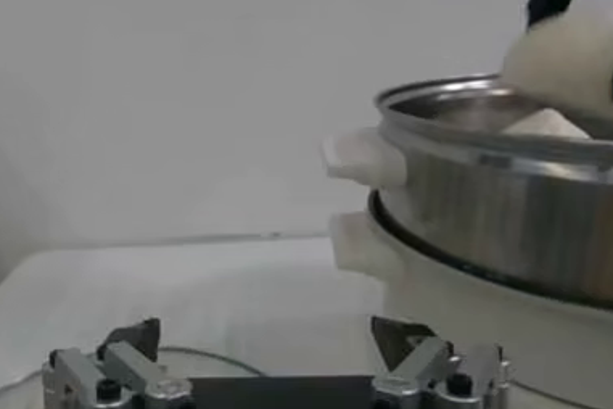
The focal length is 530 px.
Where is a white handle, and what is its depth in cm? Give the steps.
Position in the image: (361, 158)
Endpoints: (322, 157), (404, 157)
Apparent size = 404 - 322 = 82 px
Actual size ≈ 4.9 cm
Distance = focal length × actual size / apparent size = 530 × 4.9 / 82 = 31.7 cm
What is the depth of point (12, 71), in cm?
67.1
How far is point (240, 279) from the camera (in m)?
0.62
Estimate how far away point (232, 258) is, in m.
0.68
